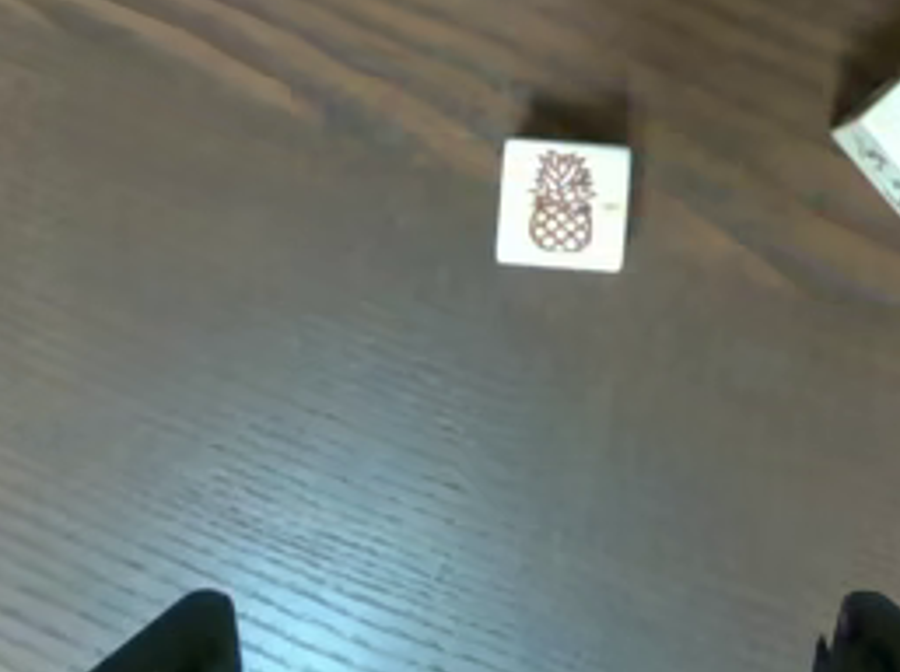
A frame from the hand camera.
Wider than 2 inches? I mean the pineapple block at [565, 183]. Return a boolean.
False
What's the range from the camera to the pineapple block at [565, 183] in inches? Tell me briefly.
It's 10.6 inches away.
